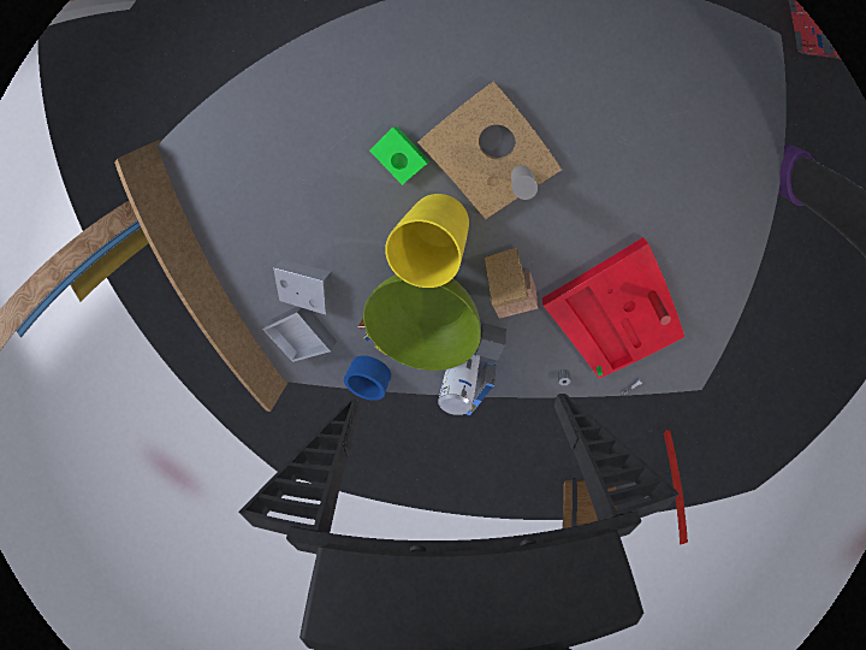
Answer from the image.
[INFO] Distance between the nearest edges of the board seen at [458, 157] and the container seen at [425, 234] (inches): 0.6
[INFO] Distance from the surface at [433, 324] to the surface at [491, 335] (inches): 4.0
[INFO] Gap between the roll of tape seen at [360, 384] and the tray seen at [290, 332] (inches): 2.2
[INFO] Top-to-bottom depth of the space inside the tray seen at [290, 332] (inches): 1.0
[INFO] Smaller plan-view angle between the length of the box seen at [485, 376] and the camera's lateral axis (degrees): 74
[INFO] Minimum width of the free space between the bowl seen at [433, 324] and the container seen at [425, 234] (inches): 0.2
